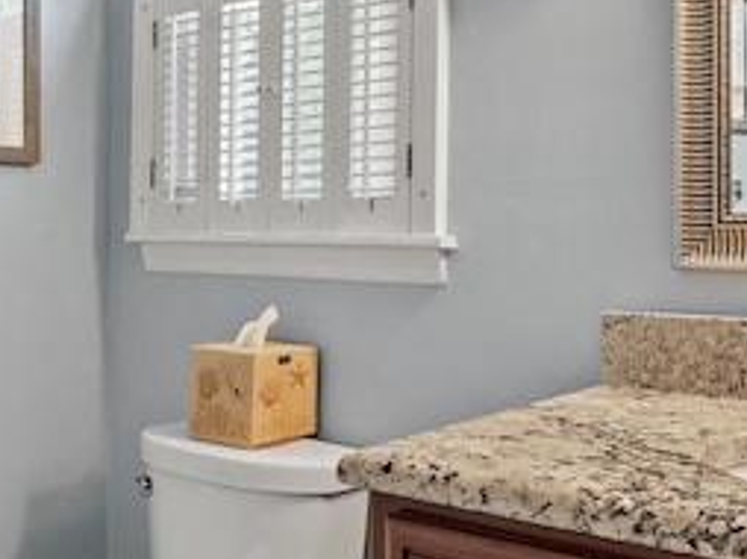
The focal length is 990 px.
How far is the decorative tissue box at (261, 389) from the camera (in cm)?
168.4
